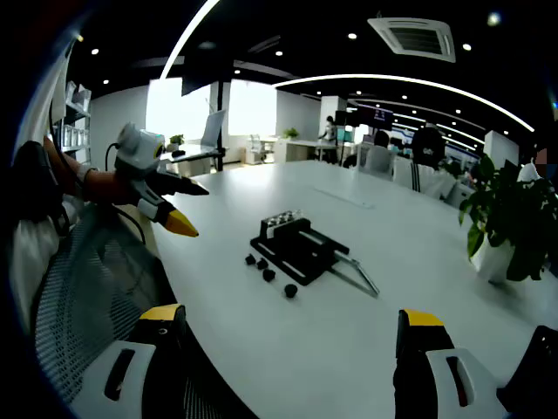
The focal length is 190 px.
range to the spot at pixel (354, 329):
0.20 m
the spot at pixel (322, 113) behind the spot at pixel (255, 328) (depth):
4.62 m
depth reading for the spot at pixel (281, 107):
4.71 m
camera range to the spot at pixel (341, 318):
0.21 m
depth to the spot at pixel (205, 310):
0.21 m
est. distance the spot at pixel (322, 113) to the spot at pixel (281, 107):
1.24 m
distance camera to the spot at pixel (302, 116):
5.26 m
